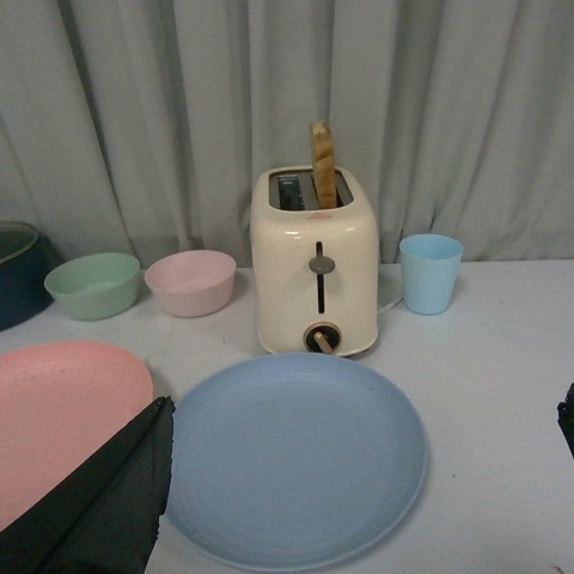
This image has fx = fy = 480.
How far is the blue plate at pixel column 294, row 455 from the fingertips, broken down into sideways, up-down and forward-back? (Unit: centimeters) Just the number. Positive means right and up and forward.

(-2.2, -25.7, +20.9)

